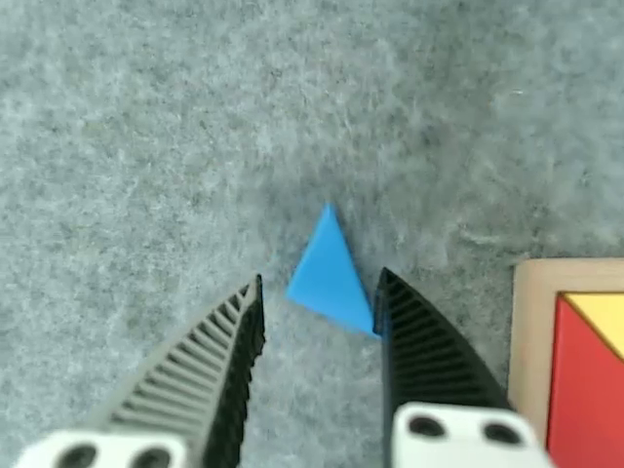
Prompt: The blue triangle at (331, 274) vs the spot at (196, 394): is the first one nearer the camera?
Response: no

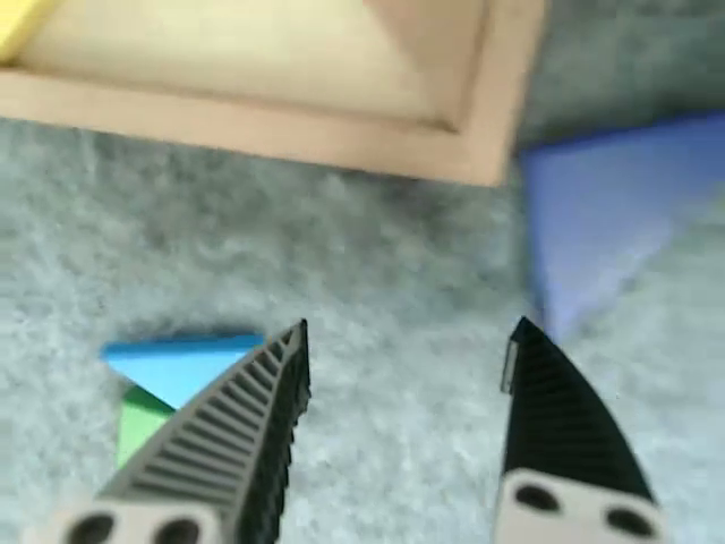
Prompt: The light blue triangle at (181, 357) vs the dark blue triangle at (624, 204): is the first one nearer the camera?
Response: no

